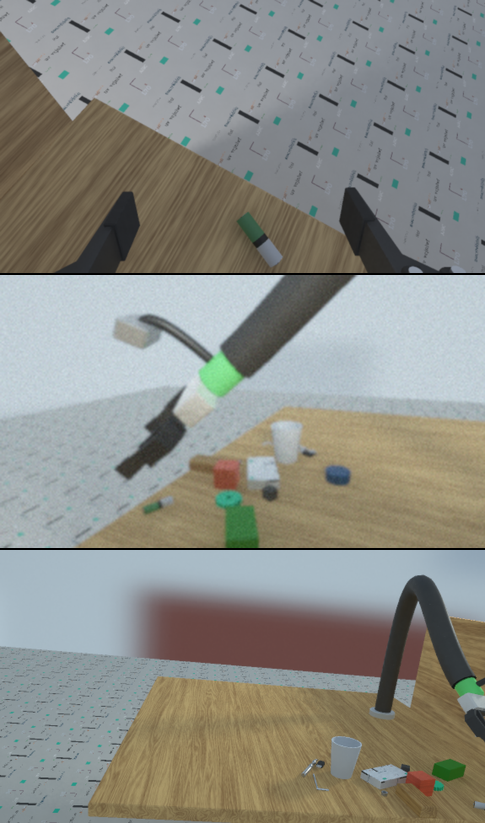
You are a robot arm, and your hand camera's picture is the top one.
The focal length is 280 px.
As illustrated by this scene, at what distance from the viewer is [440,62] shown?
137.9 centimetres

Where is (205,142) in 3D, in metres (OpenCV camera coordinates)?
(-0.132, 0.023, 0.999)

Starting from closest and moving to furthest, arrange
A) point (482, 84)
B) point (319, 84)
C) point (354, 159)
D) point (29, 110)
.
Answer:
point (29, 110), point (354, 159), point (319, 84), point (482, 84)

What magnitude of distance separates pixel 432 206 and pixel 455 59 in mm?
809

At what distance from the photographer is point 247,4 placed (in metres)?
1.314

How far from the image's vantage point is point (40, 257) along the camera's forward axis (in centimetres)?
23.1

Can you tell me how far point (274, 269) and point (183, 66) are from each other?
0.979 meters

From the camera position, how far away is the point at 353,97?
1199 mm

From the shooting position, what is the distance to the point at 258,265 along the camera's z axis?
0.842 feet

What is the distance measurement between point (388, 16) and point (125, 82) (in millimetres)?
1312

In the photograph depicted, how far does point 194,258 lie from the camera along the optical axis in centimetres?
25.0

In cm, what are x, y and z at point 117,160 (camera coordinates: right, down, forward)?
(-12.0, 2.3, 27.3)

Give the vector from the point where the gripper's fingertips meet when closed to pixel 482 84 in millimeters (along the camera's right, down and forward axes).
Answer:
(1157, -287, 1216)

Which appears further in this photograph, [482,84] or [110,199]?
[482,84]

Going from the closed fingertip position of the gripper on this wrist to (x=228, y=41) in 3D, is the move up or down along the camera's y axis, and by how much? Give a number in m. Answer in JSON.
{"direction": "up", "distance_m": 0.440}

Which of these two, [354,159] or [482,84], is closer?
[354,159]

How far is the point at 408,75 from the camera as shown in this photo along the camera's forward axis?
130.5cm

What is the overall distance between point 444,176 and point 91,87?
4.493ft

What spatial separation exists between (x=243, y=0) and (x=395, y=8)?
2.676ft

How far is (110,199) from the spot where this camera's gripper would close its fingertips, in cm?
16.0

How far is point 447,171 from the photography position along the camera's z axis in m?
1.126

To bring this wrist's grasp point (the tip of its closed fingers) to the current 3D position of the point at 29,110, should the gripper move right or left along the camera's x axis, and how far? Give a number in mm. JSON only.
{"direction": "left", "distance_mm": 286}

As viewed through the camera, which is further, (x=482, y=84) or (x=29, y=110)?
(x=482, y=84)

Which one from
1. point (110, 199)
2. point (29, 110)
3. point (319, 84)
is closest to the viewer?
point (110, 199)

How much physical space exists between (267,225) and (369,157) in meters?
0.941

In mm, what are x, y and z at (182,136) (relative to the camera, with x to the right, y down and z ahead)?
(-208, -1, 996)

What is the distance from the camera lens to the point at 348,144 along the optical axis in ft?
3.604
